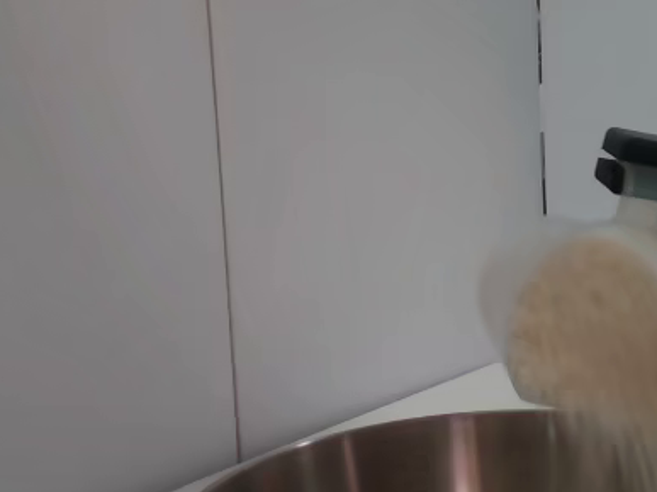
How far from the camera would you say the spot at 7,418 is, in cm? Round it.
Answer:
55 centimetres
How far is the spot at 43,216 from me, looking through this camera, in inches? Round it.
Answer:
22 inches
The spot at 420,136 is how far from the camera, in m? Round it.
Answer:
0.80 metres
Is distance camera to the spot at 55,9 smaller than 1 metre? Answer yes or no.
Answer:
Yes
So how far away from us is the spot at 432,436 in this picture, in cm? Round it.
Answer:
41 centimetres
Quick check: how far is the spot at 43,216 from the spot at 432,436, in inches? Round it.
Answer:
10 inches
